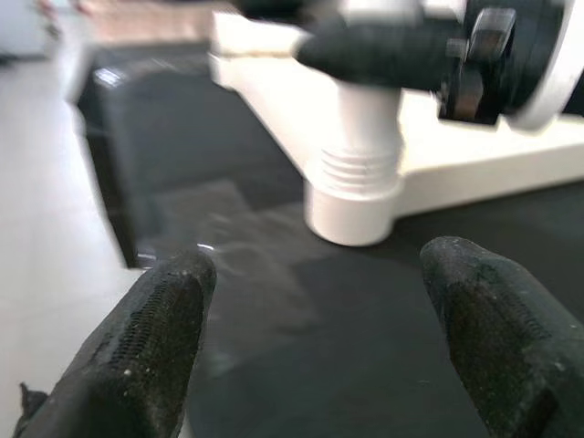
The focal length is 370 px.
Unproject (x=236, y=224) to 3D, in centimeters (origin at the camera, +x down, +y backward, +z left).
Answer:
(0.3, -28.9, 4.5)

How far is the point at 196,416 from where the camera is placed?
0.563 ft

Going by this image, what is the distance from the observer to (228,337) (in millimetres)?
206

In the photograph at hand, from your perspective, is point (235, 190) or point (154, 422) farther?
point (235, 190)

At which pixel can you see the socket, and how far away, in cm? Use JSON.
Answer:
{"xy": [357, 196], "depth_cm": 23.3}

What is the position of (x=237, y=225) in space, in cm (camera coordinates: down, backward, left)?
(0.5, -28.8, 4.4)

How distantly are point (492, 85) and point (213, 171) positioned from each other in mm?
251

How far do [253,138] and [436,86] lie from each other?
25.6 cm

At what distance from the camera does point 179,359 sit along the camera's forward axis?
0.074 m

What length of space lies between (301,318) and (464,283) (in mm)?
149

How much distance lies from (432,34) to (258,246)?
173 mm

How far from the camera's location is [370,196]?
0.764 ft

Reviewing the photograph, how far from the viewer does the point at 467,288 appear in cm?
7.7

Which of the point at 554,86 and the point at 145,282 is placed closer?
the point at 145,282

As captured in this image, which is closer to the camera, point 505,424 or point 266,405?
point 505,424

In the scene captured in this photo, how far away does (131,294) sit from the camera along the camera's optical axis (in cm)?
7.5

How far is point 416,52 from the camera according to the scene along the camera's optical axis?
15.9 cm

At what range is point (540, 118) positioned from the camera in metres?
0.151
